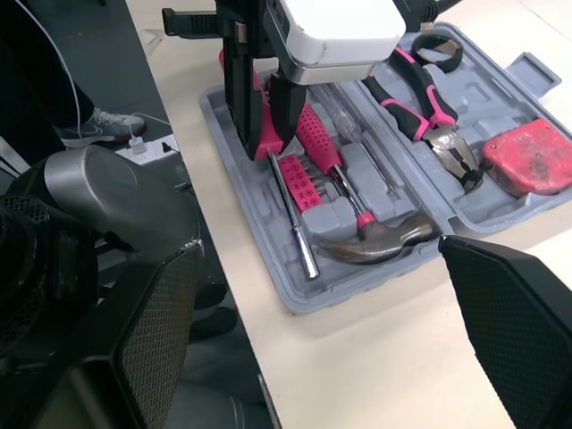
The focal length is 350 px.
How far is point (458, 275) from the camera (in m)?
0.09
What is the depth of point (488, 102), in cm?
28.7
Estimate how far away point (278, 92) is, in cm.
21.8
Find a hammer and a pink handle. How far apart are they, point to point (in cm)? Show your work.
Hammer: at (382, 243), depth: about 22.3 cm
Pink handle: at (318, 145), depth: about 26.1 cm
Difference in the image plane: about 7.9 cm
Depth difference = 26.1 - 22.3 = 3.8 cm
Straight-line distance = sqrt(difference in the image plane^2 + depth difference^2) = sqrt(7.9^2 + 3.8^2) = 8.8 cm
